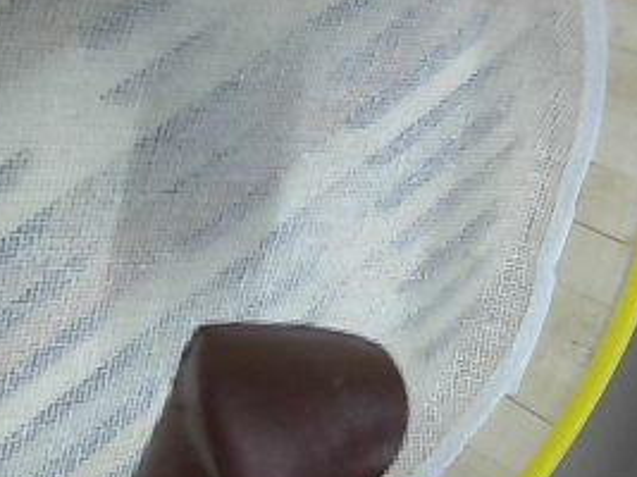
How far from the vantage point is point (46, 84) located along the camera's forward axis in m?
0.205

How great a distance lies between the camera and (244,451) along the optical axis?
0.154 meters

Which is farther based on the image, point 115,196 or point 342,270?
point 342,270

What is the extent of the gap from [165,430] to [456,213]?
144mm

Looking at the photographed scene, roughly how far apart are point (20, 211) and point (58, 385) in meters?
0.044

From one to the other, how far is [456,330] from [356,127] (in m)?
0.083

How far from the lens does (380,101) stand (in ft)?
0.864

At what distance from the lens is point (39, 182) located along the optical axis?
0.213 m

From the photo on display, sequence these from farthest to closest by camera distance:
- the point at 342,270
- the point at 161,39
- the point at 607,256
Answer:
1. the point at 607,256
2. the point at 342,270
3. the point at 161,39

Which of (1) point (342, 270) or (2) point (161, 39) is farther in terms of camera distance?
(1) point (342, 270)

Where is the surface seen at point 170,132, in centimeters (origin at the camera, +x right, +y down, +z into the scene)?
(-3.1, -2.2, 22.9)

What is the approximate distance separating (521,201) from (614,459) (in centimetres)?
32.6

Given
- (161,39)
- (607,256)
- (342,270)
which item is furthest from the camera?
(607,256)

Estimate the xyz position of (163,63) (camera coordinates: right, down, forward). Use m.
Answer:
(-0.031, -0.036, 0.221)

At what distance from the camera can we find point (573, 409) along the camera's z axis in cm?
31.2

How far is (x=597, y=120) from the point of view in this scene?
29.4 cm

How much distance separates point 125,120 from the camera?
0.220m

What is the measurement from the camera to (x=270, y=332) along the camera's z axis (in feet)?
0.564

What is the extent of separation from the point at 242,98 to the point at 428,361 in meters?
0.112

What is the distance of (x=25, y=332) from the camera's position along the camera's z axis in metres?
0.225

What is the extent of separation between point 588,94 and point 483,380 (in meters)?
0.088

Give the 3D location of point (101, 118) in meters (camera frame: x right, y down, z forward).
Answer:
(-0.043, -0.024, 0.217)
